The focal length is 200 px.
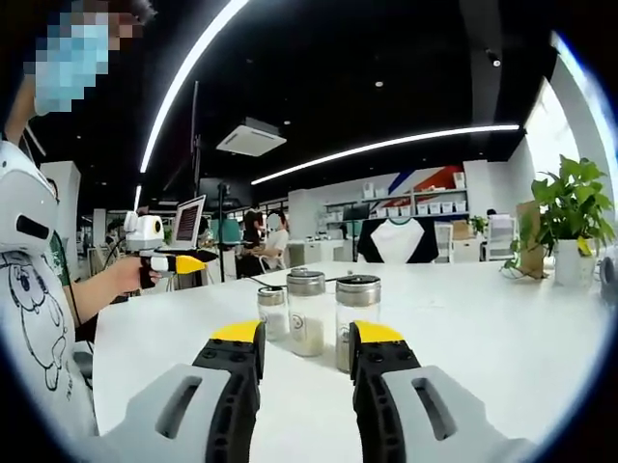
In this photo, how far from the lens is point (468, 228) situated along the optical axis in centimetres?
217.5

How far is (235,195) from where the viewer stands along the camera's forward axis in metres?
2.151

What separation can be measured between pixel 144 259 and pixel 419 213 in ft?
16.726

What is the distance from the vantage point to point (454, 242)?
211.6 centimetres

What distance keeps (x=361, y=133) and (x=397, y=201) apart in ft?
6.990

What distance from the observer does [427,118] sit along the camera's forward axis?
109.01 inches

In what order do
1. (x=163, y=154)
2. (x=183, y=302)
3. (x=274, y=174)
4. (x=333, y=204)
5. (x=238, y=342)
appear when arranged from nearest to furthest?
(x=238, y=342) < (x=183, y=302) < (x=163, y=154) < (x=274, y=174) < (x=333, y=204)

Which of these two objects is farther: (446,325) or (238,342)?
(446,325)

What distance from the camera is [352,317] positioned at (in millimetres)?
210

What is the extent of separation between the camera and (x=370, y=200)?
515.6cm

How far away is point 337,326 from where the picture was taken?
8.81 inches

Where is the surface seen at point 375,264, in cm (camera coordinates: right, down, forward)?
(36.4, 17.8, 103.6)

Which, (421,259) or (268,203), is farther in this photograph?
(268,203)

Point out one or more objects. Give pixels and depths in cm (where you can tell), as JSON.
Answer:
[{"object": "white shirt", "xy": [39, 289]}, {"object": "laptop", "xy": [186, 222], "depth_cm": 85.7}, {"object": "bottles", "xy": [273, 311], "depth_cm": 31.1}, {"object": "potted plant", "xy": [570, 217]}]

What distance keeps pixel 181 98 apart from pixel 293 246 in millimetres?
3283

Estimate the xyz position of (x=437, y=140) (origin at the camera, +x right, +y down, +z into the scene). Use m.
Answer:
(2.976, -2.070, 3.595)

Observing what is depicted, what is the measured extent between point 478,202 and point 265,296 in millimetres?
5109

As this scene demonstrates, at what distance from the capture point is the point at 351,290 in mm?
211
